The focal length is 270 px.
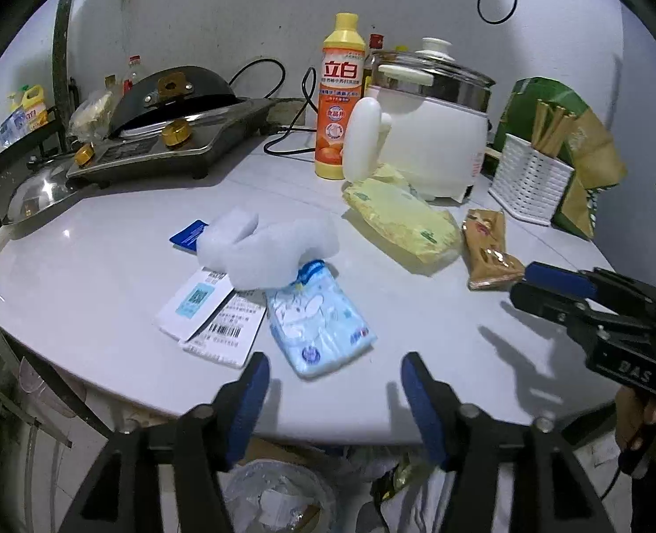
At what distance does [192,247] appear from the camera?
230mm

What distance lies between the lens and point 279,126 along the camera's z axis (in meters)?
0.601

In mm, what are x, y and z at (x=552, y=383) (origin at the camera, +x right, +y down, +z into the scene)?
(177, 88, 143)

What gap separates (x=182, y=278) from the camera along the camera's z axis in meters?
0.206

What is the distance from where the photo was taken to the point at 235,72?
21.79 inches

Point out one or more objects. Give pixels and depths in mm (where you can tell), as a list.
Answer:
- white foam wad (267, 249): 166 mm
- blue wipes pack (318, 324): 161 mm
- lined bin (280, 512): 435 mm
- worktop (95, 268)
- cooker (430, 140): 270 mm
- yellow packet (404, 223): 224 mm

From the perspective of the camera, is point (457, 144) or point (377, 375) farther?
point (457, 144)

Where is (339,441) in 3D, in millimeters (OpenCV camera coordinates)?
(6, 92, 123)

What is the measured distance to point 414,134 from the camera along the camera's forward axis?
272mm

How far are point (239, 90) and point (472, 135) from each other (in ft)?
1.983

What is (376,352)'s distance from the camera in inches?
6.58

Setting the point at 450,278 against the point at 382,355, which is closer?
the point at 382,355

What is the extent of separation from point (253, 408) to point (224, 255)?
0.130 meters

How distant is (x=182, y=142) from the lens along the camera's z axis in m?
0.291

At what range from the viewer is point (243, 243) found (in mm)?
172

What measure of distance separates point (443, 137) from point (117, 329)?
1.205ft

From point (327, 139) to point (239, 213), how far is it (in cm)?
17.5

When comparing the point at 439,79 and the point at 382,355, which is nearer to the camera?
the point at 382,355
